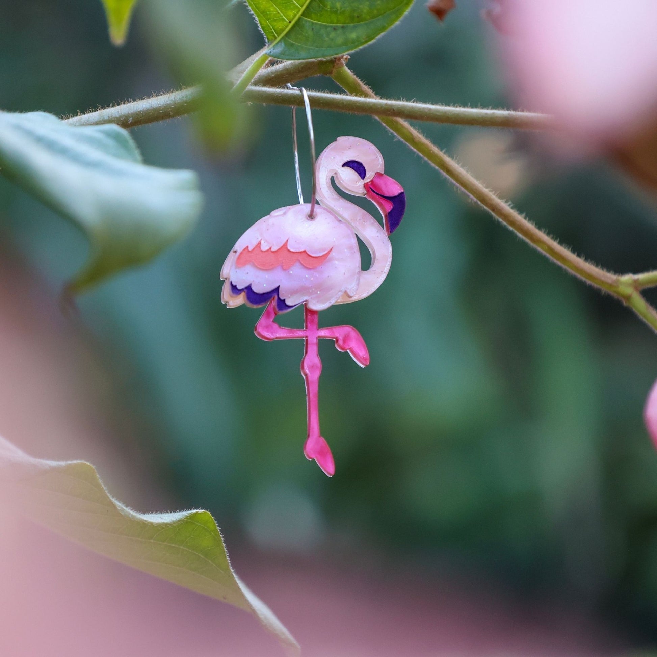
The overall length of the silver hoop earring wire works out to 21mm.
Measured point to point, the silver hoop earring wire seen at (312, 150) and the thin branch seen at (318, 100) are 19mm apart.
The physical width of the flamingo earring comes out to 26mm.
